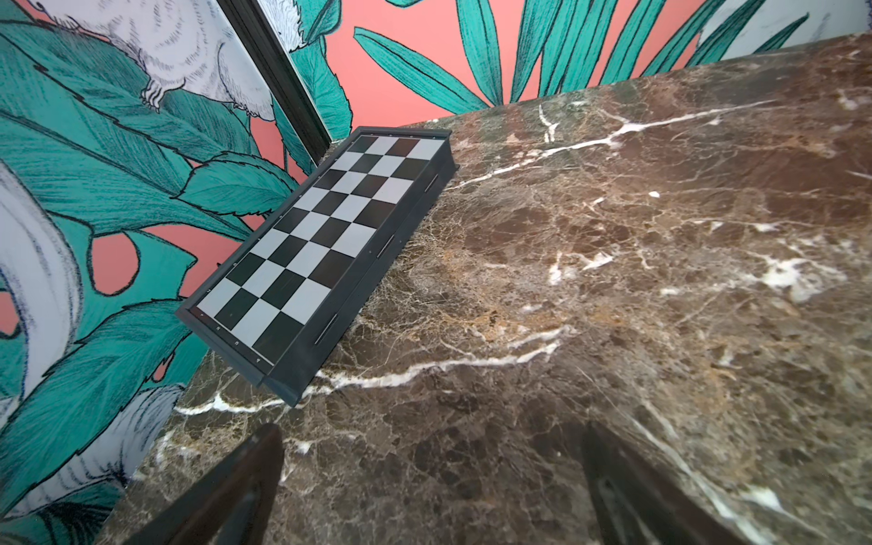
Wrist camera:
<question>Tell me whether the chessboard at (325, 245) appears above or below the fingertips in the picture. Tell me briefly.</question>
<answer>The chessboard at (325, 245) appears above the fingertips in the picture.</answer>
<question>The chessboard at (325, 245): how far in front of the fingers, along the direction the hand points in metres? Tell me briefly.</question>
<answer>0.158m in the pointing direction.</answer>
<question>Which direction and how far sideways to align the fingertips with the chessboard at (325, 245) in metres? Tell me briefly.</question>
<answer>Should be 0.081m to the left.</answer>
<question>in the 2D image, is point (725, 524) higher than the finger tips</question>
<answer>No.</answer>
